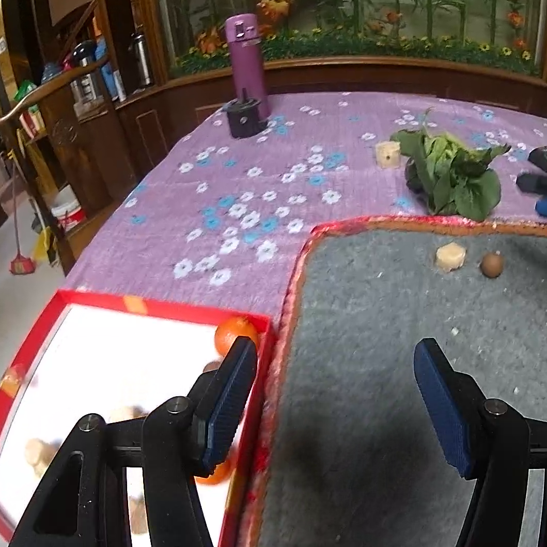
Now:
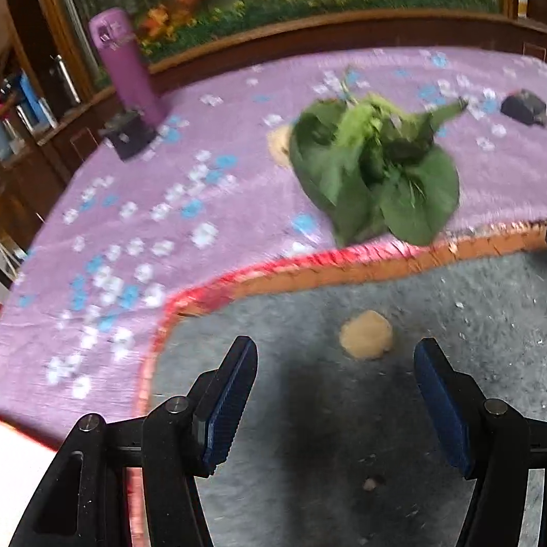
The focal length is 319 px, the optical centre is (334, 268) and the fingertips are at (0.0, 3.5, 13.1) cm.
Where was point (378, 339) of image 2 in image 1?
[458, 257]
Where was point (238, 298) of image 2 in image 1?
[371, 229]
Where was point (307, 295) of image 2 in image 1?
[413, 233]
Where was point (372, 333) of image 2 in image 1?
[454, 253]
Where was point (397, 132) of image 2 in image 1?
[469, 156]
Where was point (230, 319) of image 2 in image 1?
[367, 238]
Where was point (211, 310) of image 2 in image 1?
[351, 233]
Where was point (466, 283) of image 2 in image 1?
[501, 244]
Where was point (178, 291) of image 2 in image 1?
[320, 223]
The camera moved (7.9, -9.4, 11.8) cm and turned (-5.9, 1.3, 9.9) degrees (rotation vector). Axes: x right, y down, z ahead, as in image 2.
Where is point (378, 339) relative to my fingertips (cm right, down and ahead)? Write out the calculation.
Match in image 1: (458, 257)
Lens distortion: small
Without the rotation = (458, 257) rotated by (5.9, -1.3, -9.9) degrees = (445, 204)
Shift in y = 204 - 339 = -135 px
Pixels from centre = 204 - 268 = -64 px
Depth = (focal length · move down - pixels from centre · move ahead) / shift = (319 · (-9.4) - (-64) · 11.8) / (-135) = (-2998.6 - (-755.2)) / (-135) = -2243.4 / (-135) = 16.6 cm
Right of the camera ≈ 2.4 cm
Down from the camera ≈ 3.8 cm
From the fingertips = (right, down, depth) - fingertips = (2.4, 3.8, 16.6) - (0.0, 3.5, 13.1) = (2.4, 0.3, 3.5) cm
Would the fingertips close on that exact spot? no
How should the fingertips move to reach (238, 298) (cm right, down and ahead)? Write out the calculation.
Match in image 1: (371, 229)
Lens distortion: small
Without the rotation = (371, 229) rotated by (5.9, -1.3, -9.9) degrees = (354, 190)
Shift in x = 354 - 238 = 116 px
Pixels from centre = 354 - 334 = 20 px
Depth = (focal length · move right - pixels from centre · move ahead) / shift = (319 · 7.9 - 20 · 11.8) / 116 = (2520.1 - 236) / 116 = 2284.1 / 116 = 19.7 cm
Right of the camera ≈ -6.1 cm
Down from the camera ≈ 1.9 cm
From the fingertips = (right, down, depth) - fingertips = (-6.1, 1.9, 19.7) - (0.0, 3.5, 13.1) = (-6.1, -1.6, 6.6) cm
Would the fingertips close on that exact spot? no
